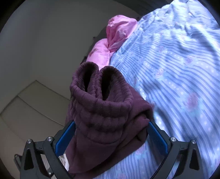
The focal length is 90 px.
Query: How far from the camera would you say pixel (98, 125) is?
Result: Along the camera's viewing axis, pixel (98, 125) is 3 inches out.
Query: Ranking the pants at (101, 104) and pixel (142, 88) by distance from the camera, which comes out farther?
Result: Between the pants at (101, 104) and pixel (142, 88), the greater distance from the camera belongs to pixel (142, 88).
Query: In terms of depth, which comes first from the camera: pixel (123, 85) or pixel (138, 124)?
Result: Pixel (123, 85) and pixel (138, 124) differ in depth, and the closer of them is pixel (138, 124).
